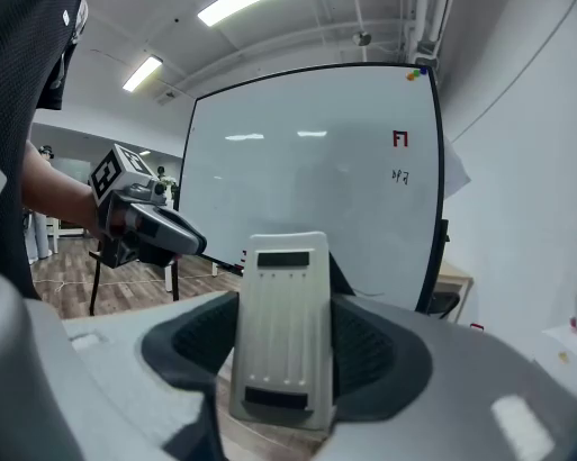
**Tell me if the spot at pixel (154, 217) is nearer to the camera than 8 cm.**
no

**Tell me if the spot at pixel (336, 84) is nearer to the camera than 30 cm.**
no

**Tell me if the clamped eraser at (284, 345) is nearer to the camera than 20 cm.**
yes

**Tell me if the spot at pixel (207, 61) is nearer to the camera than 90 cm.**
no

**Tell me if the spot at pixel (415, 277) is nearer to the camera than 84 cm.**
yes

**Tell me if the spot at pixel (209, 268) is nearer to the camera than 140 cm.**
no

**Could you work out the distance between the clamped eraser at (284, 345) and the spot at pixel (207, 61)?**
348.4 cm

